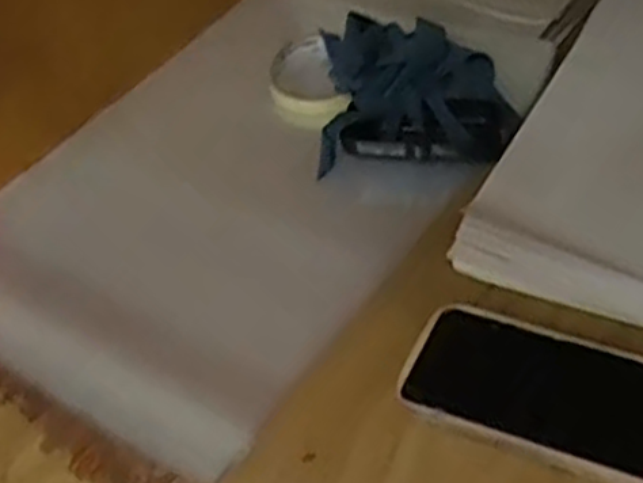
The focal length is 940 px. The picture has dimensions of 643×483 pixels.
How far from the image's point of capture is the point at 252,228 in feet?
2.082

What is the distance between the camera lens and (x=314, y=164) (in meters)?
0.657

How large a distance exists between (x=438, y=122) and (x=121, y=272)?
9.27 inches

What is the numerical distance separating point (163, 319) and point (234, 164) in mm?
141

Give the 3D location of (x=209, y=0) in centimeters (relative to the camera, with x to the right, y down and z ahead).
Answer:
(-9.6, -20.6, 80.5)

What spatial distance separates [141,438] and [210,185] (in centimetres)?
20.3

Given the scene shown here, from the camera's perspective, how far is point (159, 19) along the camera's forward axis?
775mm

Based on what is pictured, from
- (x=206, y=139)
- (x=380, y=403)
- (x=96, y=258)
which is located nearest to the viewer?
(x=380, y=403)

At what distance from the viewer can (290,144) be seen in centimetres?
68.1

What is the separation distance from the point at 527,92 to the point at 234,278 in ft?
0.928

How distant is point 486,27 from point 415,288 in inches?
10.64

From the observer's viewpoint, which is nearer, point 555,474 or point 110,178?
point 555,474

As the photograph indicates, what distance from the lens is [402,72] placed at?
662 millimetres

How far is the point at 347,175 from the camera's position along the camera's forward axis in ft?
2.127

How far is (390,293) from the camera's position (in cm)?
57.8

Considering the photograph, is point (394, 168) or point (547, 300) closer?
point (547, 300)

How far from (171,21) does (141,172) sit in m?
0.173

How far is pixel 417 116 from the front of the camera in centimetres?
64.8

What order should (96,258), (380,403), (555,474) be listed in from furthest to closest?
1. (96,258)
2. (380,403)
3. (555,474)

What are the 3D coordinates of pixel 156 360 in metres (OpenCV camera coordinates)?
(-0.097, 0.070, 0.565)

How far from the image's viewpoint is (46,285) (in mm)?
616

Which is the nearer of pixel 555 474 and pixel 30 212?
pixel 555 474

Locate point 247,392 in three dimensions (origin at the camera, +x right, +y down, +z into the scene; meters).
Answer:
(-0.041, 0.085, 0.538)
